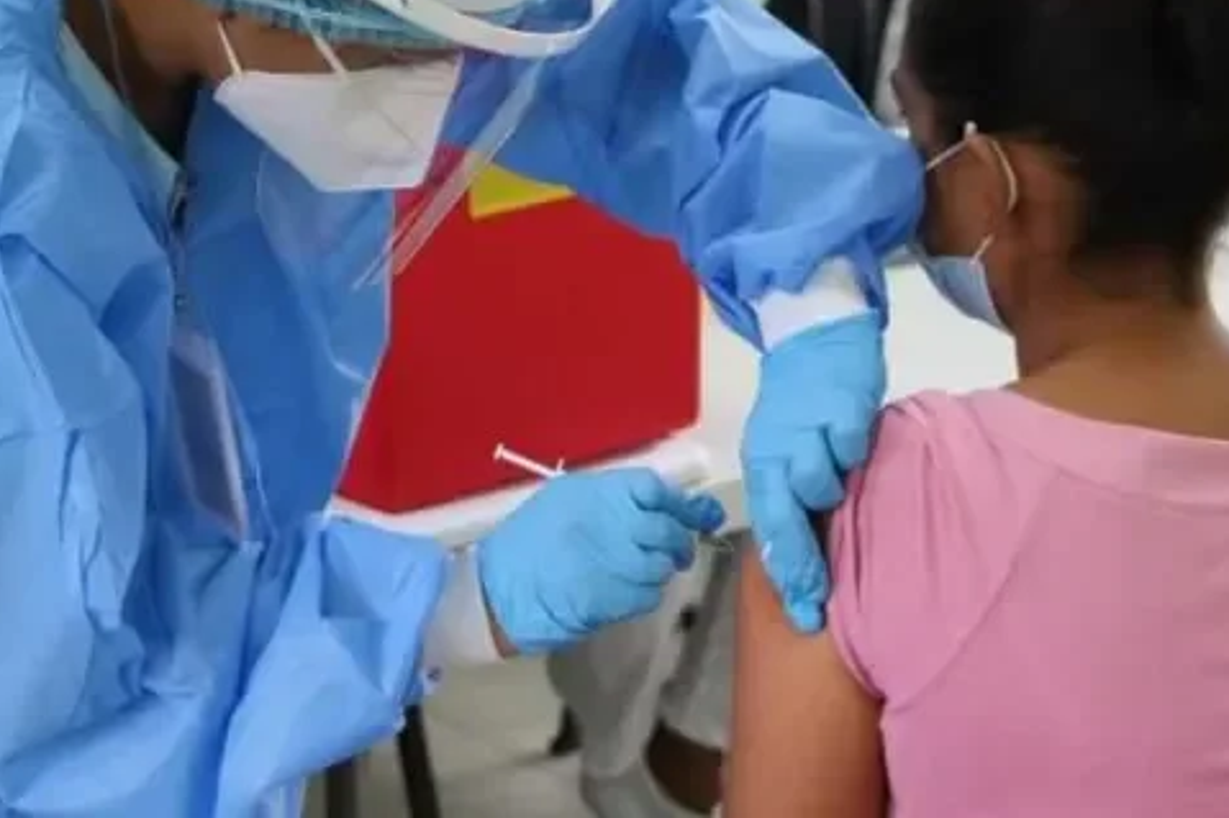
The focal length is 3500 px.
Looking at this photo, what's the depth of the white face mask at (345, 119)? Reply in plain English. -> It's roughly 175 cm from the lens.
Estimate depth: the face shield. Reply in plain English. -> It's about 174 cm away.
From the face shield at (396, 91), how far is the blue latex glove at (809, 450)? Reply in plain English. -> Just about 27 cm.
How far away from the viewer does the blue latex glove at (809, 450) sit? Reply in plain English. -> 171 cm, roughly.
